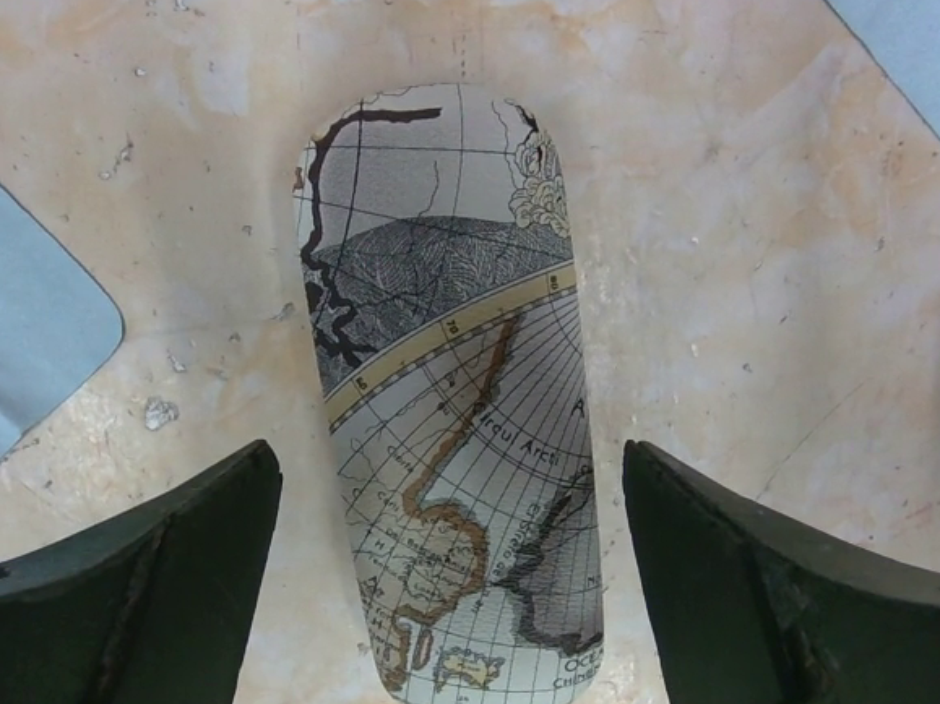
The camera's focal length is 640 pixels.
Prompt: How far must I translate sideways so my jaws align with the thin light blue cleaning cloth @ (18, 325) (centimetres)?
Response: 11.0 to the left

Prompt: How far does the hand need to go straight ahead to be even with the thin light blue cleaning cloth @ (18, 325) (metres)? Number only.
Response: 0.030

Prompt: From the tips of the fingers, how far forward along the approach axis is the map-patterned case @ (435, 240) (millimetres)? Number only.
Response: 23

